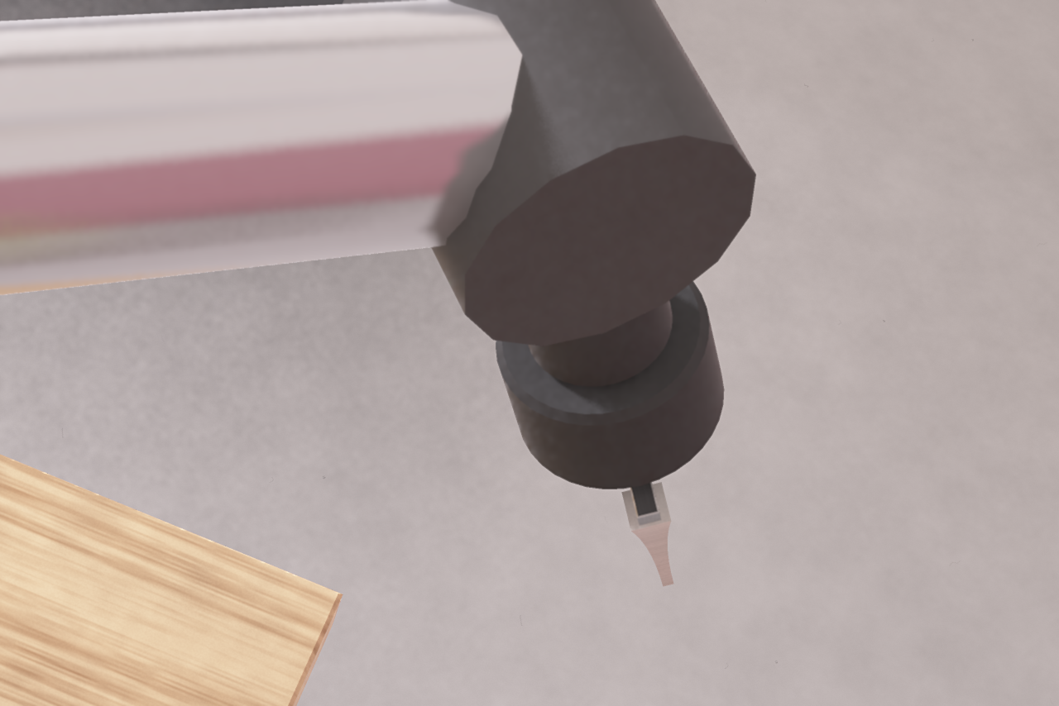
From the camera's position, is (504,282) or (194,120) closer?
(194,120)

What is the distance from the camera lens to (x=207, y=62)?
84.3 cm

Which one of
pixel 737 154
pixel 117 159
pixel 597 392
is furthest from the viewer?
pixel 597 392

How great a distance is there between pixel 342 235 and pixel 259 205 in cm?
3.8

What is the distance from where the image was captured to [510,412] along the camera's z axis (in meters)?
2.39

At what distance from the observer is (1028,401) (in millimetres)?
2528

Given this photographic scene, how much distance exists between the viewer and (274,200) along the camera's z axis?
0.85 meters

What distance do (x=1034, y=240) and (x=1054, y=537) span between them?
12.89 inches

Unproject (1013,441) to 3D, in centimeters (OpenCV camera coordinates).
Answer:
(41.0, 7.5, 249.6)

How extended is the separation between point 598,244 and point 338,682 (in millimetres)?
1310

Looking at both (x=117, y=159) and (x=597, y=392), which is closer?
(x=117, y=159)

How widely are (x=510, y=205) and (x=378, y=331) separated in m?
1.52

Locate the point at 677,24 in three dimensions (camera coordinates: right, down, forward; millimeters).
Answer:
(135, -302, 2708)

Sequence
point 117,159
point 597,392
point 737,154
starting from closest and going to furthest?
point 117,159 < point 737,154 < point 597,392

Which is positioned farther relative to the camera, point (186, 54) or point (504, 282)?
point (504, 282)

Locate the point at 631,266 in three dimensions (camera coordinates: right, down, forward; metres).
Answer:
(0.033, -0.028, 0.944)

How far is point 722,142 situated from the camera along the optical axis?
35.71 inches

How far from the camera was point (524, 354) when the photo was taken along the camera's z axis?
1.05 metres

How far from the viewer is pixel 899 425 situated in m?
2.48

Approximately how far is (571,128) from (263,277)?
153.8 cm

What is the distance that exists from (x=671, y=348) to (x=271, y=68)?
242 mm

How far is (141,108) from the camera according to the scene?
0.82 metres

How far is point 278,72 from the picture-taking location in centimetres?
85.3
